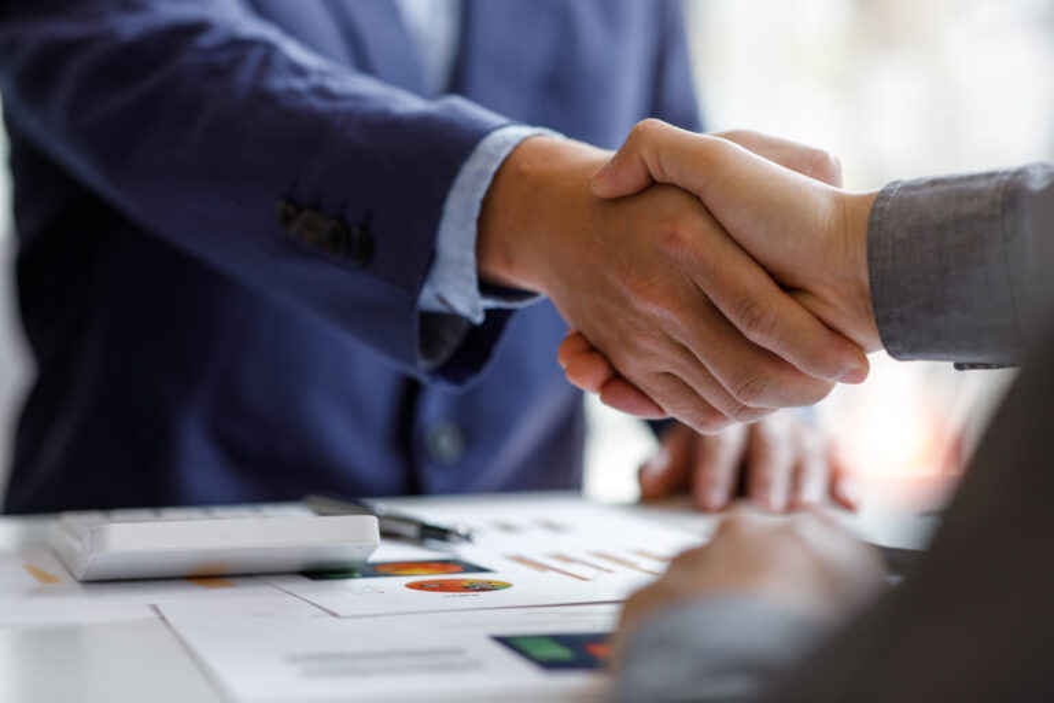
The white calculator @ <209, 541> and the black pen @ <390, 521>: which is further from the camera?
(A) the white calculator
(B) the black pen
=> (B) the black pen
Find the distance between the shirt cuff @ <461, 235> and the camera.
(A) 155.2 cm
(B) 532.4 cm
(C) 287.4 cm
(D) 83.8 cm
=> (D) 83.8 cm
What gripper opening do I need for the black pen @ <390, 521>?
=> 1.2 cm.
